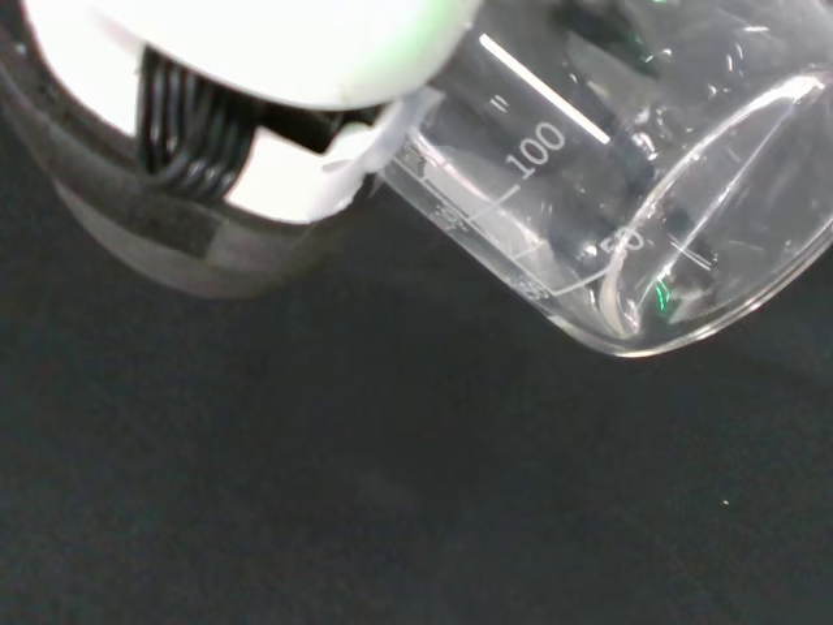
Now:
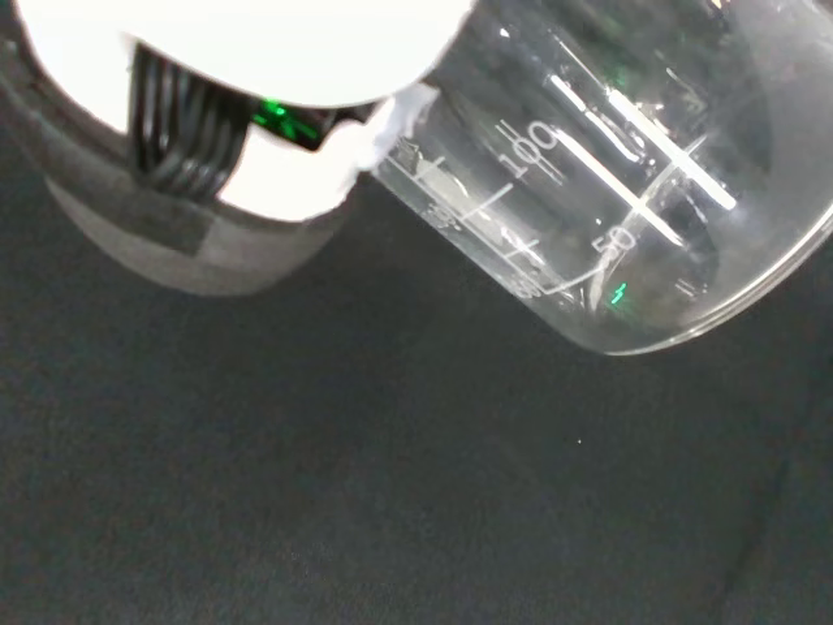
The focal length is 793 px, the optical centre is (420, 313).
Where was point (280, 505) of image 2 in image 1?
[371, 605]
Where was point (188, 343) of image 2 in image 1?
[260, 432]
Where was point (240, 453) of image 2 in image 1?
[322, 547]
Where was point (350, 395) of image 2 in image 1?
[435, 472]
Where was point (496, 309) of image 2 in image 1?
[590, 358]
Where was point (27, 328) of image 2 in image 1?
[109, 434]
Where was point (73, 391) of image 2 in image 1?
[152, 493]
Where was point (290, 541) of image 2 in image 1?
out of view
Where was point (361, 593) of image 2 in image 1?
out of view
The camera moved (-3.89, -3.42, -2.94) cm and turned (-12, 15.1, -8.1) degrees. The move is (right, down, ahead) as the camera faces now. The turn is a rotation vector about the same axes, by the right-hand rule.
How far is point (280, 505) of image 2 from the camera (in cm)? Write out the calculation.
Match in image 1: (371, 605)
Lens distortion: small
With the camera's turn undone = (371, 605) rotated by (12, -15.1, 8.1) degrees = (131, 414)
Parallax in x = 131 - 280 = -149 px
Pixels from centre = 131 - 420 = -289 px
Depth = (focal length * move right - pixels from centre * move ahead) / parallax = (793 * (-3.89) - (-289) * (-2.94)) / (-149) = (-3084.77 - 849.66) / (-149) = -3934.43 / (-149) = 26.4 cm
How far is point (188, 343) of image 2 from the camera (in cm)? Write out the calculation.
Match in image 1: (260, 432)
Lens distortion: small
With the camera's turn undone = (260, 432) rotated by (12, -15.1, 8.1) degrees = (22, 226)
Parallax in x = 22 - 188 = -166 px
Pixels from centre = 22 - 420 = -398 px
Depth = (focal length * move right - pixels from centre * move ahead) / parallax = (793 * (-3.89) - (-398) * (-2.94)) / (-166) = (-3084.77 - 1170.12) / (-166) = -4254.89 / (-166) = 25.6 cm
